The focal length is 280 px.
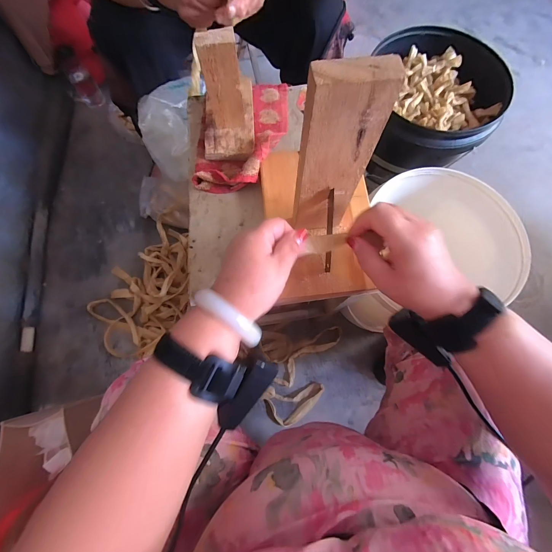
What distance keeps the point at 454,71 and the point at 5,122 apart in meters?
1.230

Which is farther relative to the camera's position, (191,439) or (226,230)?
(226,230)

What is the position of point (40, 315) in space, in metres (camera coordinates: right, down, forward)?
(-0.703, 0.118, 0.822)

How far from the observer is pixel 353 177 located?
259 mm

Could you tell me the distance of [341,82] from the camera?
0.170 metres

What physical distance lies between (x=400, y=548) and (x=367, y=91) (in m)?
0.291

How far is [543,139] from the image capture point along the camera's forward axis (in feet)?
3.350

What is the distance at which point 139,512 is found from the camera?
0.185m

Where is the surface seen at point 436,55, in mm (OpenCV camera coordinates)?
(382, -524, 656)

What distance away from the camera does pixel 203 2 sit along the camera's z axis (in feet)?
1.190

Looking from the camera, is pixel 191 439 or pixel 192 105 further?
pixel 192 105

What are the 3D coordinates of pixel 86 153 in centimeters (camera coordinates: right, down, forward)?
(-65.6, -42.3, 95.4)

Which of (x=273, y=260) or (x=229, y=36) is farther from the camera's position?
(x=229, y=36)

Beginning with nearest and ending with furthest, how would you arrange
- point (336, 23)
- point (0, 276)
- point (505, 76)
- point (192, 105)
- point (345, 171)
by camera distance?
1. point (345, 171)
2. point (192, 105)
3. point (336, 23)
4. point (505, 76)
5. point (0, 276)

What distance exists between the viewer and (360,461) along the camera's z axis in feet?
0.913

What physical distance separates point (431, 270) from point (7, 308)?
104.1cm

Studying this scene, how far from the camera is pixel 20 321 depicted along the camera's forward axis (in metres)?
0.805

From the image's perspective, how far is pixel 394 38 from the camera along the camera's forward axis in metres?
0.626

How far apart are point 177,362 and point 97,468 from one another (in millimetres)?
80

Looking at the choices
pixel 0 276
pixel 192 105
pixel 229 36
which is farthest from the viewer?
pixel 0 276

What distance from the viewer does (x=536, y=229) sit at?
2.894ft

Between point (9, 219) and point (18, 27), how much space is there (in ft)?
1.961

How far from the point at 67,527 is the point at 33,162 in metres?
1.147
